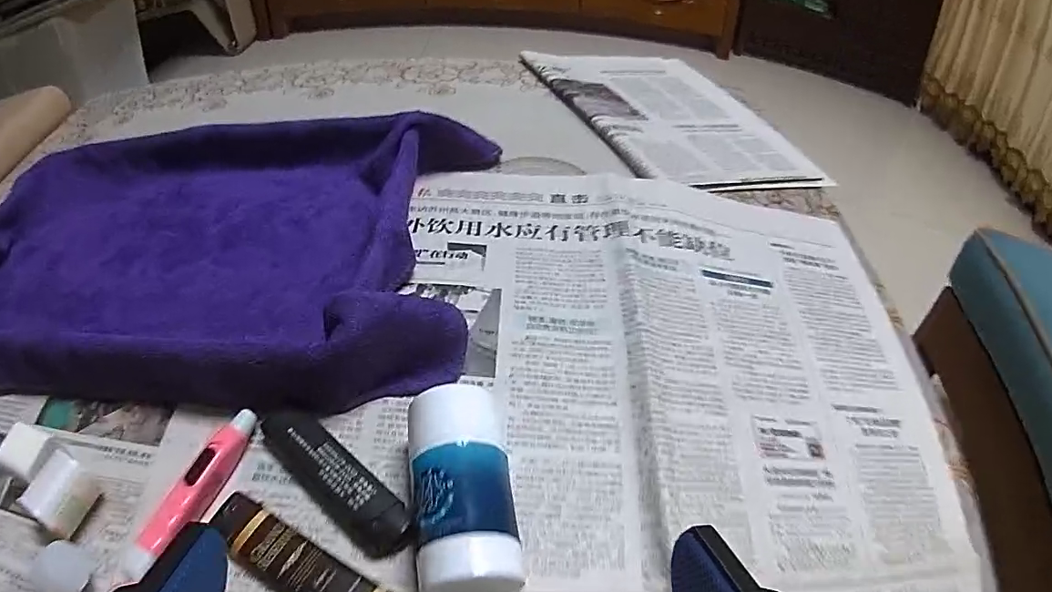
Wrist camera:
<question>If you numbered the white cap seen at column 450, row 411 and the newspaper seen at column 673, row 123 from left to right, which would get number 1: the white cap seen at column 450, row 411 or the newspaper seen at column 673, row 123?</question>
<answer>The white cap.</answer>
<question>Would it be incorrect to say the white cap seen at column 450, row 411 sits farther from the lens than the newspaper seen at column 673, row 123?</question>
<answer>Yes.</answer>
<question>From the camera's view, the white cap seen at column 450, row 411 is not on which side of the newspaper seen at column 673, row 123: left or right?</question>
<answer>Right.</answer>
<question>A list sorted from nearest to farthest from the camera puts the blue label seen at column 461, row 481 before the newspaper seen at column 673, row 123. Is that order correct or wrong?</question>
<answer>Correct.</answer>
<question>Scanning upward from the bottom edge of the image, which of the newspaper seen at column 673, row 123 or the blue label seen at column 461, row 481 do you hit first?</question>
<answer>The blue label.</answer>
